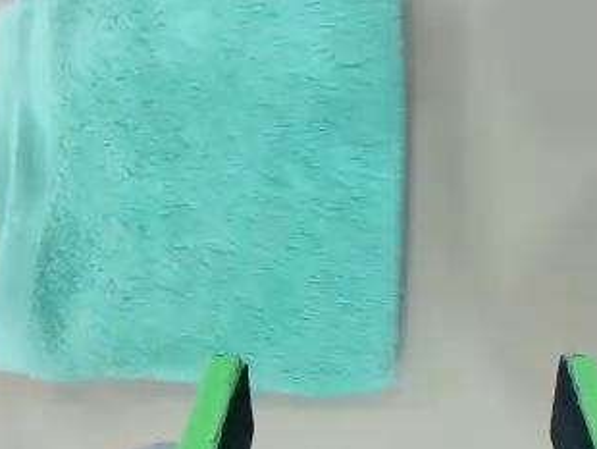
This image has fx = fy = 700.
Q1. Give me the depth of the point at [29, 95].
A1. ~29.9cm

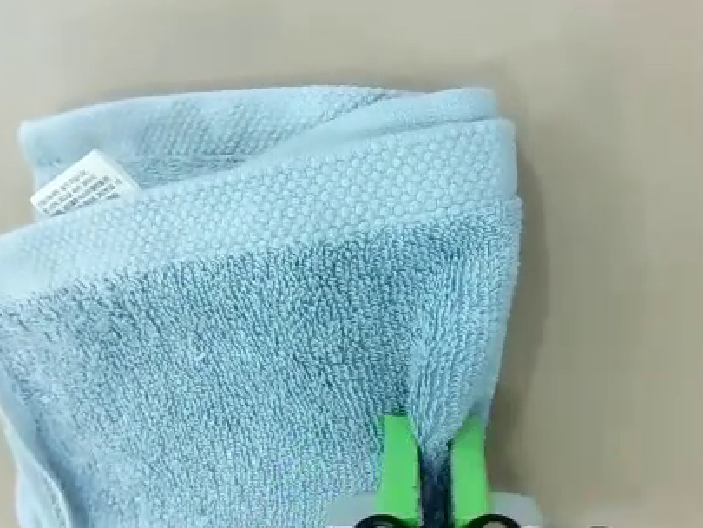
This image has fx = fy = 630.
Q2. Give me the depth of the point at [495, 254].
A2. ~12.8cm

